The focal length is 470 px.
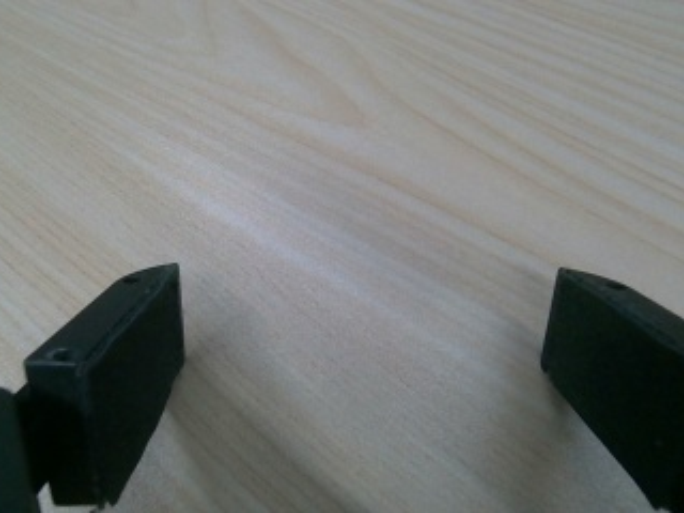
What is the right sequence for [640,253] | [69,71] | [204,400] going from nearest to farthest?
1. [204,400]
2. [640,253]
3. [69,71]

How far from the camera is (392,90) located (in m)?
0.15

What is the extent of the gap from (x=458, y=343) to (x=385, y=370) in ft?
0.06

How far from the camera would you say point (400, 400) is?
0.10 m

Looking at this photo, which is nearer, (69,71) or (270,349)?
(270,349)

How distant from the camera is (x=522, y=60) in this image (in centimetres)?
15.5

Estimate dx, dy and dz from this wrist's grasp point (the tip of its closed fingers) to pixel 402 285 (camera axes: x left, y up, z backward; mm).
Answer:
(-12, -1, -1)

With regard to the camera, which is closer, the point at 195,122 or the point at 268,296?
the point at 268,296

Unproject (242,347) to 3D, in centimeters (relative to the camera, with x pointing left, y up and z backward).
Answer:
(2.3, -2.1, -10.4)

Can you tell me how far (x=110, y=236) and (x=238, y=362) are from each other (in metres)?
0.05

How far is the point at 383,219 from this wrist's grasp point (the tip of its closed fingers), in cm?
2.1

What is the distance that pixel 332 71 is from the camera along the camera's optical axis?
0.489 feet

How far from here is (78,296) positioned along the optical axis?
0.11 metres

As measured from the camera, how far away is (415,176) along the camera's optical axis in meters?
0.13

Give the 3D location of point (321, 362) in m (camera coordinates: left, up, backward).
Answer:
(0.005, -0.024, -0.103)

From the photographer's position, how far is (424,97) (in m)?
0.14

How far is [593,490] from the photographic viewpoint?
94 millimetres

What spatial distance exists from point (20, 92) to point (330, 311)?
120mm

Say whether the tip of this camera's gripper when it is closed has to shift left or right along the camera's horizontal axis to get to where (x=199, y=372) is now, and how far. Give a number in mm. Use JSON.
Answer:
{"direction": "left", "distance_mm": 34}

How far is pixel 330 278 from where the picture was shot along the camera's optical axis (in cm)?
11.3

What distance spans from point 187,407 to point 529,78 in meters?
0.14

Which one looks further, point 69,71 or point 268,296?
point 69,71

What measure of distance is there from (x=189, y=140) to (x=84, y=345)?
0.09 m

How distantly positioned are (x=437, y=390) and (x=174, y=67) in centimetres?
12.6

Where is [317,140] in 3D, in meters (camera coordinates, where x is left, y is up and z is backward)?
(0.007, 0.034, -0.135)

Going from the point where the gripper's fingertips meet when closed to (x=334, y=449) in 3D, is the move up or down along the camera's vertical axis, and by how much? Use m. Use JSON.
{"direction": "down", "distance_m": 0.033}

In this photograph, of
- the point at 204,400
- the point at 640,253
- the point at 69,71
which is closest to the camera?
the point at 204,400
